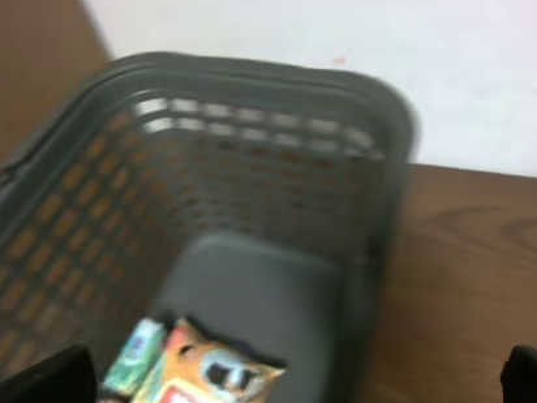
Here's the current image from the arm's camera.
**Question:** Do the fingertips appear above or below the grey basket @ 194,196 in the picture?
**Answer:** In the picture, the fingertips are below the grey basket @ 194,196.

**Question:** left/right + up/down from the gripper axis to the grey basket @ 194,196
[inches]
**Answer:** Aligning the claw with the grey basket @ 194,196 in gripper coordinates takes 4.8 inches left and 5.0 inches down.

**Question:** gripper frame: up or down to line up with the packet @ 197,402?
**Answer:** In the gripper frame, the vertical direction toward the packet @ 197,402 is down.

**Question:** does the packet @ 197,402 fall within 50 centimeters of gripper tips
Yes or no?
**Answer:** yes

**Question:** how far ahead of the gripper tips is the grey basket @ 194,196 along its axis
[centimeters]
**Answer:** The approach-axis offset between the TCP and the grey basket @ 194,196 is 40.2 centimeters.

